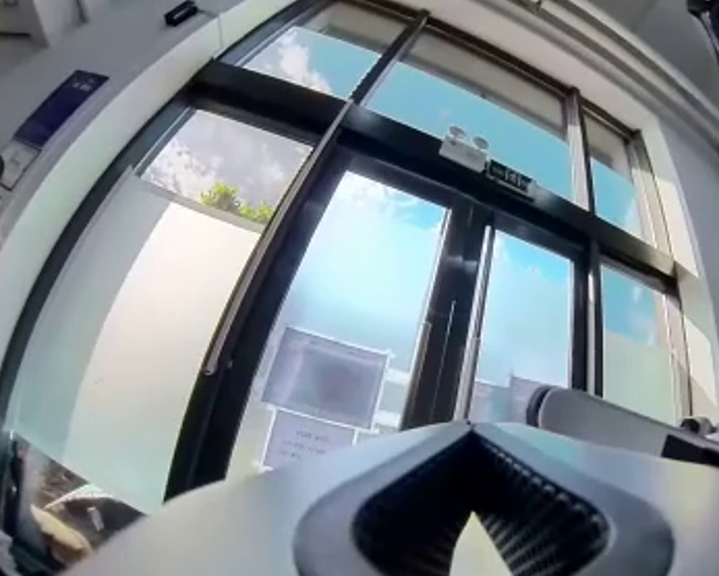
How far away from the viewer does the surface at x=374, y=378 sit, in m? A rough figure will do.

1.3 metres

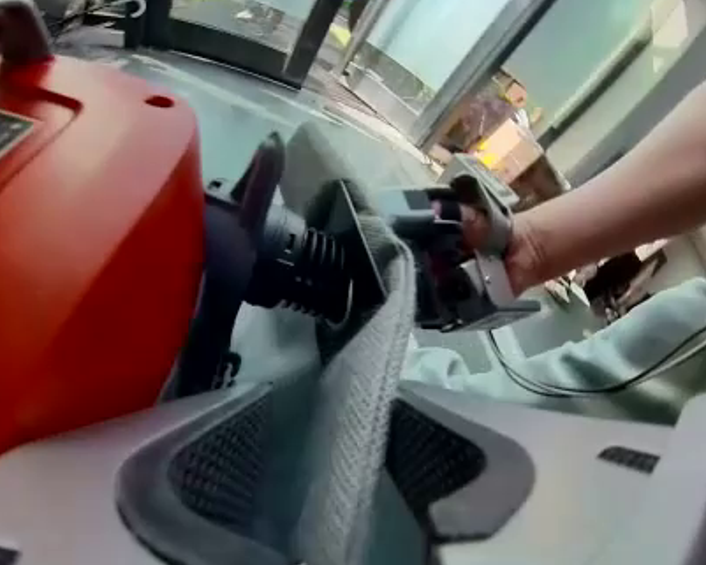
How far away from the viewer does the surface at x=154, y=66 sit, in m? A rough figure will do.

0.7 metres

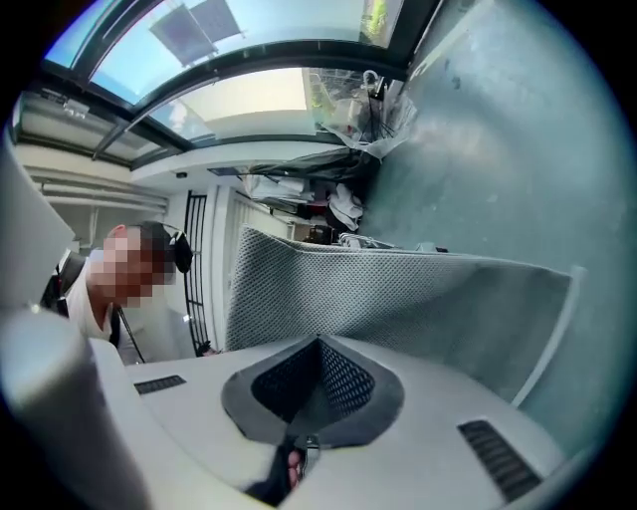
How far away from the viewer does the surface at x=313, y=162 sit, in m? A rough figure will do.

1.3 metres

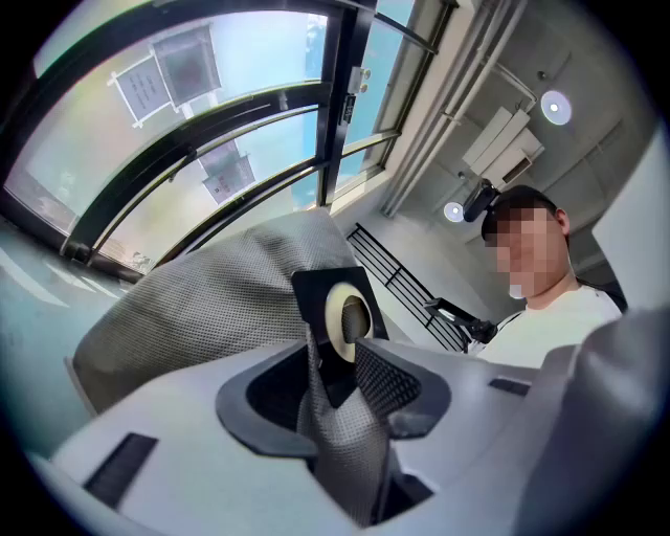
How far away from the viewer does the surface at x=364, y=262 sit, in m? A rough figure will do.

3.4 metres

